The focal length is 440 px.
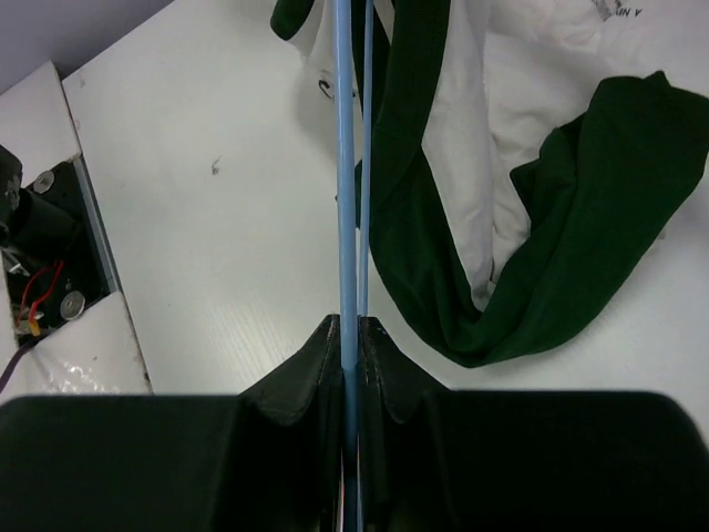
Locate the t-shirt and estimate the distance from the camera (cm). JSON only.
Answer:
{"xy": [598, 222], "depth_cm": 27.7}

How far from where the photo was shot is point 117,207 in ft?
1.549

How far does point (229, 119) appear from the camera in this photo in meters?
0.468

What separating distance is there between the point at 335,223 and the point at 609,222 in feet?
0.702

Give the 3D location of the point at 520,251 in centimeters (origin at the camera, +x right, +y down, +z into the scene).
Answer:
(11.2, -0.9, 28.7)

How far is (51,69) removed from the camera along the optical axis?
1.922ft

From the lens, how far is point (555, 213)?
276mm

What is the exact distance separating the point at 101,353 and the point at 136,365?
1.76 inches

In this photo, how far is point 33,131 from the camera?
21.83 inches

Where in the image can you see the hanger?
(347, 166)

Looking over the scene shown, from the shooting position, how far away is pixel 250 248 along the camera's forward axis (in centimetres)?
40.6

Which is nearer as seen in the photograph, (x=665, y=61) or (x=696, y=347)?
(x=696, y=347)

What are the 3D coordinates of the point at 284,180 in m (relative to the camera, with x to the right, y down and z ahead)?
(-0.064, -0.081, 0.421)

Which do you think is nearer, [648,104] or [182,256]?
[648,104]

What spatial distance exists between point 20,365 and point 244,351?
0.253m

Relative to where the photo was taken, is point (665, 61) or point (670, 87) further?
point (665, 61)

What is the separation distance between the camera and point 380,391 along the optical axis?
0.267 feet

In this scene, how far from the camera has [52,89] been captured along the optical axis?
571 millimetres

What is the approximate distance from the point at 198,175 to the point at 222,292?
0.446 ft
